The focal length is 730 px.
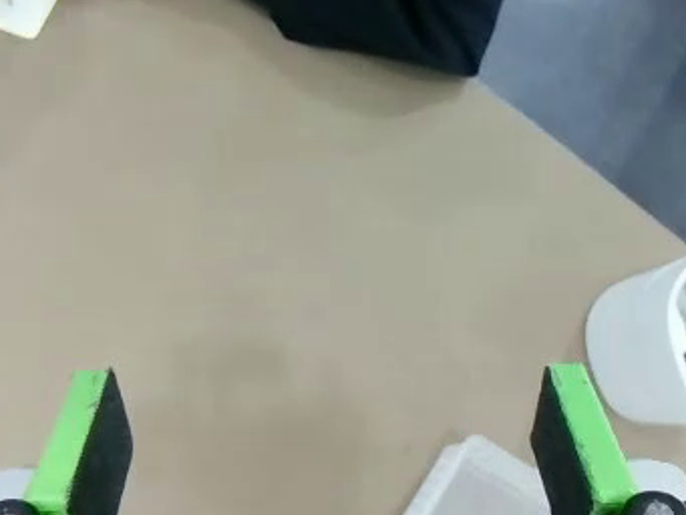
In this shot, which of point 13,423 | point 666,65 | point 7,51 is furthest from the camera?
point 666,65

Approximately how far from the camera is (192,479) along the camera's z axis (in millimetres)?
546

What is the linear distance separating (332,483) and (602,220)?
0.33 meters

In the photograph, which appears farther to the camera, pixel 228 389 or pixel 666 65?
pixel 666 65

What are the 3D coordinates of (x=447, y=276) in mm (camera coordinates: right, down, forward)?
(87, 16, 606)

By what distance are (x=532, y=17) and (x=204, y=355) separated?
57.36 inches

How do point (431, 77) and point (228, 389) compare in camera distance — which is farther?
point (431, 77)

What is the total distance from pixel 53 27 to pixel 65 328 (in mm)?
262

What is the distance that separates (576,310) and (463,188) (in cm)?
14.7

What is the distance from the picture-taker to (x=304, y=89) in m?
0.62

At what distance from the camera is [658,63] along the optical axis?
1.76m

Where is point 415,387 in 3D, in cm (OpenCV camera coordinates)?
(5.8, 10.5, 58.5)

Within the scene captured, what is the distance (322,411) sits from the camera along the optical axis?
57.1cm

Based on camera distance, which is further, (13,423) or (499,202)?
(499,202)

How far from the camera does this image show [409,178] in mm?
616

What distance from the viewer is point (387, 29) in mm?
586

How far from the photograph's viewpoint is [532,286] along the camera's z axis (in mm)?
617

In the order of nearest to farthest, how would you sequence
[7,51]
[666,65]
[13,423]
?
1. [13,423]
2. [7,51]
3. [666,65]

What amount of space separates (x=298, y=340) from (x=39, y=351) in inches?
8.17

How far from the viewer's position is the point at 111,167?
578 millimetres

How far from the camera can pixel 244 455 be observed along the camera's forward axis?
55.5 centimetres

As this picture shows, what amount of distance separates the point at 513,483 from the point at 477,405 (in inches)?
2.92

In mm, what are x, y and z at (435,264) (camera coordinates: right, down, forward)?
(77, 6, 607)
